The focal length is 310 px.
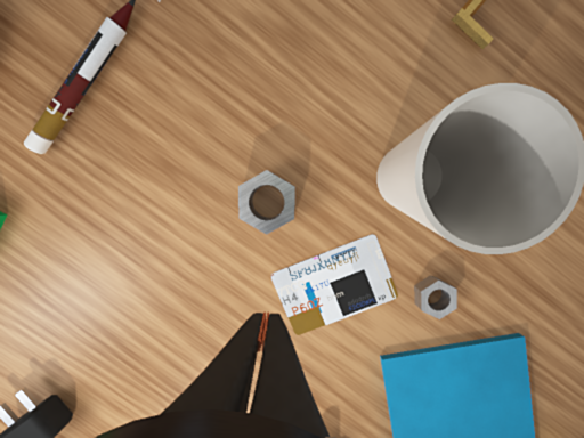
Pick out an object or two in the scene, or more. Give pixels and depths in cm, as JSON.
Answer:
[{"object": "marker", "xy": [79, 80], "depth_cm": 21.1}, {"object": "nut", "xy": [246, 208], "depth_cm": 21.1}, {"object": "plug", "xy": [39, 418], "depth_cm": 22.8}, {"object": "card", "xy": [334, 284], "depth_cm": 23.7}, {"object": "cup", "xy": [489, 169], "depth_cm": 17.6}, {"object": "tile", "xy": [461, 390], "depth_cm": 24.0}]

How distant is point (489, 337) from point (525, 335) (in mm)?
27

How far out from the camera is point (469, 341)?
24.1cm

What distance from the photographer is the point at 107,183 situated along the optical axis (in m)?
0.23

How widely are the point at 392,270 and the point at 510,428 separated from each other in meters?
0.16

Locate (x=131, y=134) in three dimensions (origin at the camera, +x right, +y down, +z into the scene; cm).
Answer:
(-11.8, -6.3, 22.7)

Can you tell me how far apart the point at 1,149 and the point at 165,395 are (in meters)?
0.23

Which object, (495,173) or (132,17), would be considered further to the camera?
(132,17)

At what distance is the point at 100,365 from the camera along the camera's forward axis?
9.75 inches

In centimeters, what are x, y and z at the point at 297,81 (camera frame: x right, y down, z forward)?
(0.4, -9.9, 22.1)

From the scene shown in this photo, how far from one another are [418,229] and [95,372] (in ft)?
0.92

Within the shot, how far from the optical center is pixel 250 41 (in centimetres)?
21.9

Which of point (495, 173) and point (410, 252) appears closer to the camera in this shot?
point (495, 173)

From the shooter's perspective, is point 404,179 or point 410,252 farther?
point 410,252

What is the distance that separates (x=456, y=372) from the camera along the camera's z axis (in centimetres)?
23.8

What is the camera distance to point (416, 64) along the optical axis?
0.22 metres

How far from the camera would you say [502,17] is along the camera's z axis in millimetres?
215

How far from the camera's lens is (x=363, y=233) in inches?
9.18
